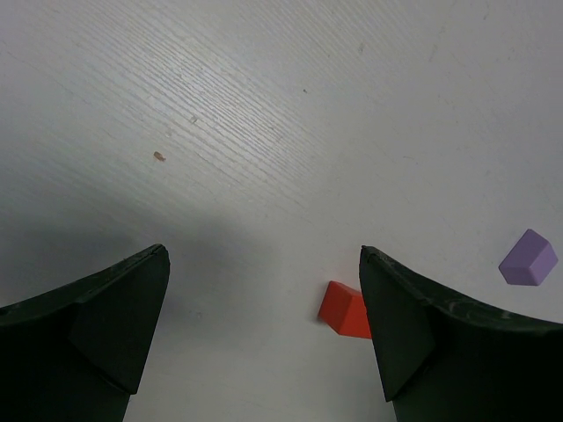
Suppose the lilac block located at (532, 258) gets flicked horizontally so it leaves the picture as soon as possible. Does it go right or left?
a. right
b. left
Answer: a
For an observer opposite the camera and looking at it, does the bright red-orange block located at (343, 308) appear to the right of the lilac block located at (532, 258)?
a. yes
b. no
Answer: a
